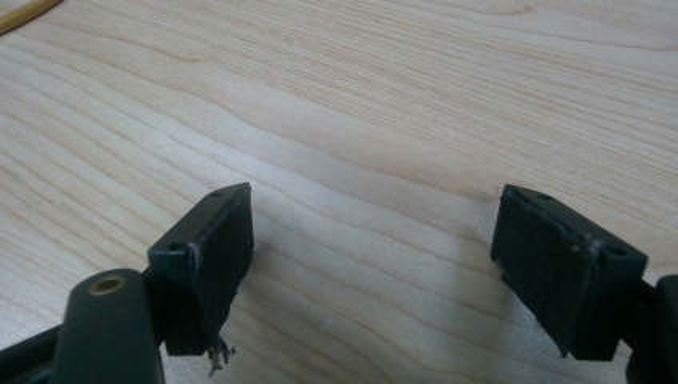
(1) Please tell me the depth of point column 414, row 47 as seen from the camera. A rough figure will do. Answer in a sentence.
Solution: I'd say 146 mm.
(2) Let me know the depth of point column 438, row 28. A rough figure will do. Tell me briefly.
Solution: Close to 152 mm.
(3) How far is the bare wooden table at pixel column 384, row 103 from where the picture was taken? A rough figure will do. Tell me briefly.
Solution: Around 131 mm.
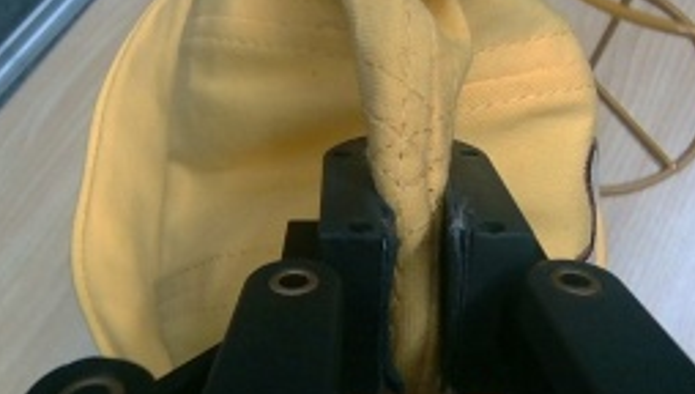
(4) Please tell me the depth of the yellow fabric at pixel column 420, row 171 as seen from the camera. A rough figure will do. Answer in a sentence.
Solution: I'd say 90 mm.
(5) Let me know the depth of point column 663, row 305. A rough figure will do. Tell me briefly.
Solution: Close to 338 mm.
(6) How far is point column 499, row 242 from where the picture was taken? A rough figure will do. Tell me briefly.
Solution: Around 80 mm.
